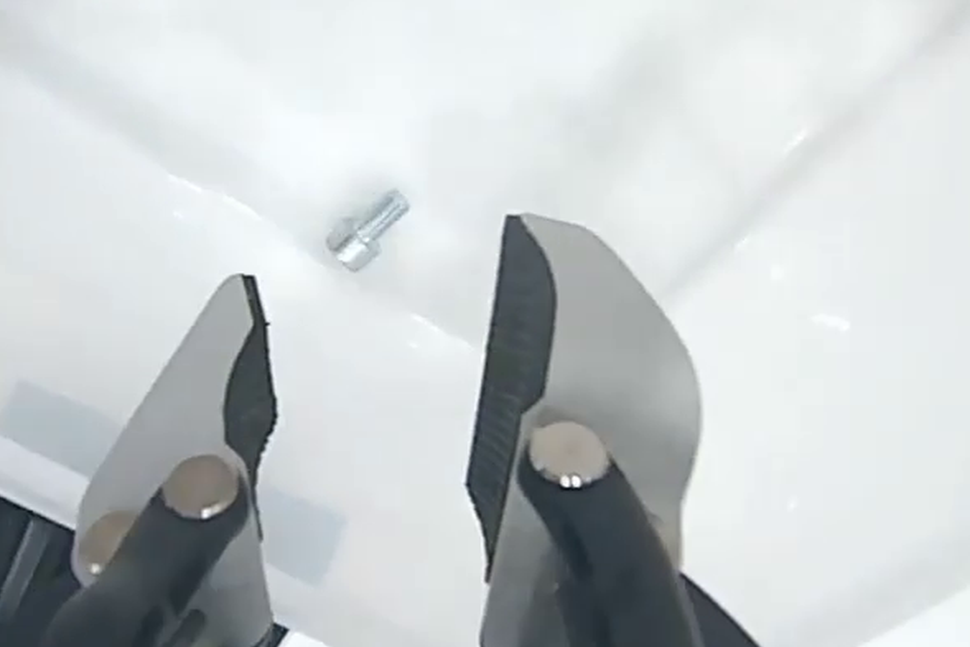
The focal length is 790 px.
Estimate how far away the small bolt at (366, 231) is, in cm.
22.3
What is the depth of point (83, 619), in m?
0.073
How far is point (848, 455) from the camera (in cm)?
24.6
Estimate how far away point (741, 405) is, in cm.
23.8
